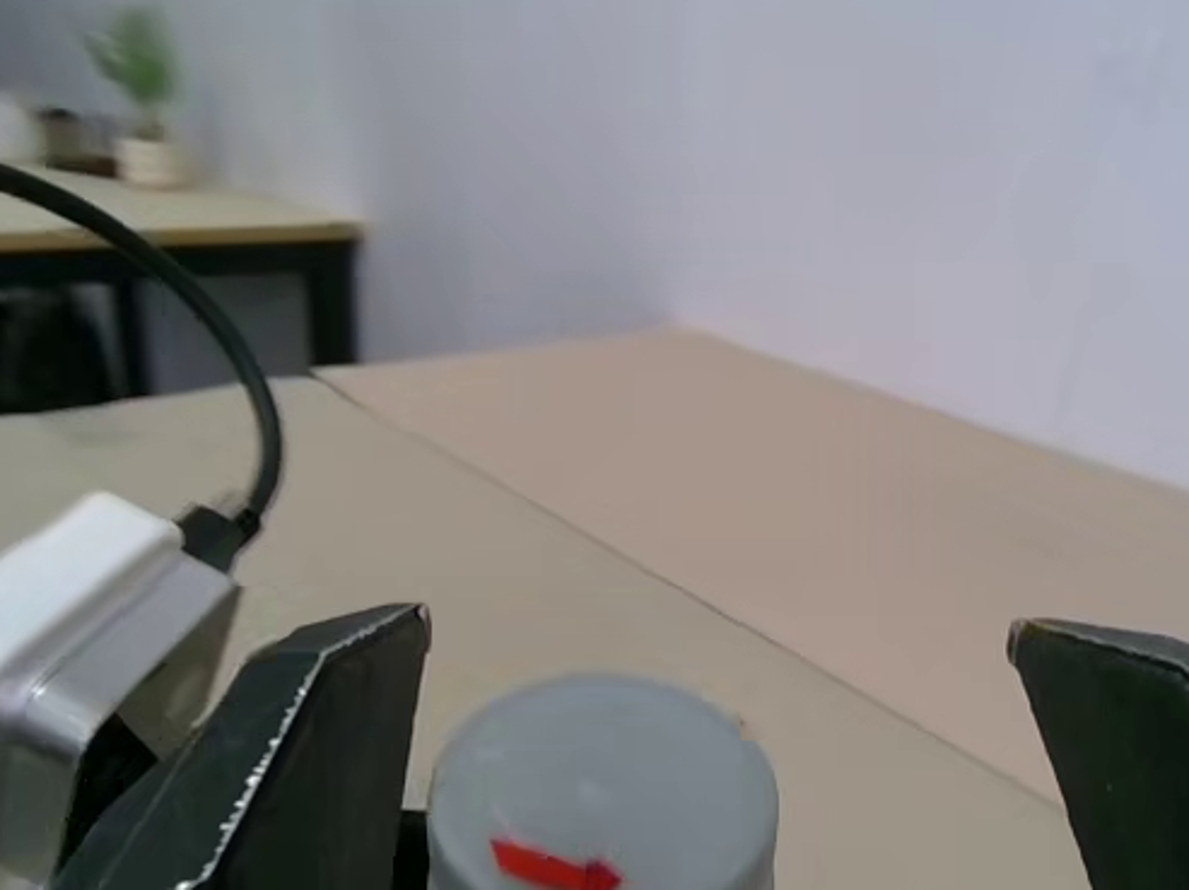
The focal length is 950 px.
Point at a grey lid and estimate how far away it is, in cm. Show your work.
Pixel: (606, 775)
Opposite edges: (428, 823), (775, 823)
Size in pixels = 775 - 428 = 347 px
Physical size: about 4.8 cm
Distance from the camera = focal length * physical size / size in pixels = 950 * 4.8 / 347 = 13.1 cm
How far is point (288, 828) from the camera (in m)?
0.065
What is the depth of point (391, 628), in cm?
9.1
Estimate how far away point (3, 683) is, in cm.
12.1
